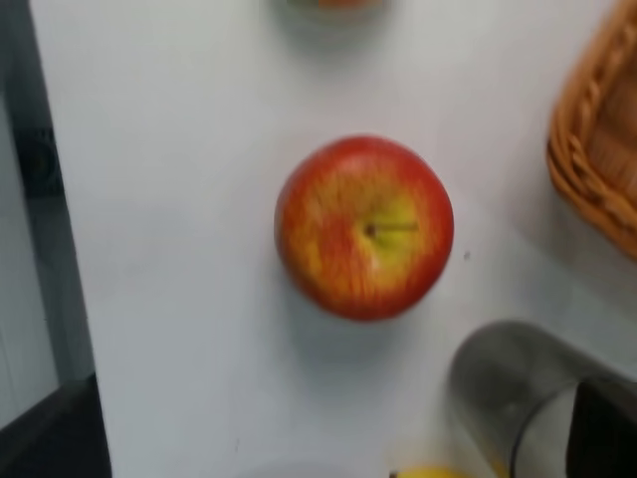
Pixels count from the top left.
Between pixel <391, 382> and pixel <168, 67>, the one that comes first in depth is pixel <168, 67>.
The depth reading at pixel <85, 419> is 10.7 centimeters.
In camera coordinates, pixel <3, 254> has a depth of 49.6 centimeters.
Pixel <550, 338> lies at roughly 31.0 centimeters from the camera.
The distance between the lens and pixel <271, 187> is 30.9 centimeters.
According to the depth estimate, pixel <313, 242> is 23.8 centimeters from the camera.
